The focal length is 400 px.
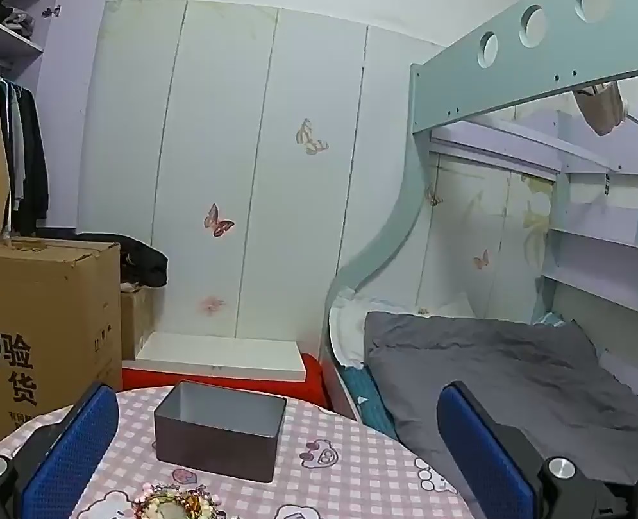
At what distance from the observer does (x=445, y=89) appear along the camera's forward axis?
1.29 m

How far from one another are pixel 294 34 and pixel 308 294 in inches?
44.03

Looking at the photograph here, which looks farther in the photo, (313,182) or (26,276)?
(313,182)

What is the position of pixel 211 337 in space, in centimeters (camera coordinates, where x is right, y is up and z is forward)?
(-45.0, -33.1, 161.4)

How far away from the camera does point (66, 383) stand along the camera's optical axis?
0.87 metres

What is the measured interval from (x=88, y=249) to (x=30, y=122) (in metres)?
0.69

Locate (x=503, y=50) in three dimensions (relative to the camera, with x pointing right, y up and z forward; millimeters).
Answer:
(529, 581, 914)

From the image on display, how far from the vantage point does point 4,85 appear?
0.97 meters

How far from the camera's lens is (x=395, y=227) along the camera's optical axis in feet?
5.48

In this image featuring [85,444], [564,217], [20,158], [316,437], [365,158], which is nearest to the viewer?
[85,444]

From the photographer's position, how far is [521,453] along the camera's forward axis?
7.6 centimetres

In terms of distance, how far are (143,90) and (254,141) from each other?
526 mm

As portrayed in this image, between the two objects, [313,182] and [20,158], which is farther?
[313,182]

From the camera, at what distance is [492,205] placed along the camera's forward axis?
175.4 cm

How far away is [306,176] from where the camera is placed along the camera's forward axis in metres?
1.60

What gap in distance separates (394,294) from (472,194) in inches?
23.28

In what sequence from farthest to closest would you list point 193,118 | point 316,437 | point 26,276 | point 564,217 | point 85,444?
point 564,217
point 193,118
point 26,276
point 316,437
point 85,444

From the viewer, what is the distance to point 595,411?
946 millimetres

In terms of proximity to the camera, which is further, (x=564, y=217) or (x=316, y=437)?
(x=564, y=217)

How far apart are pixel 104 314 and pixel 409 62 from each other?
1570 mm

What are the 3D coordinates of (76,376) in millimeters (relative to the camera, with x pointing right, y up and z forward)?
(-638, -312, 878)

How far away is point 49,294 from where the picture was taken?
0.82 m

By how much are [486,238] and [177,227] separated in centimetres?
139.8
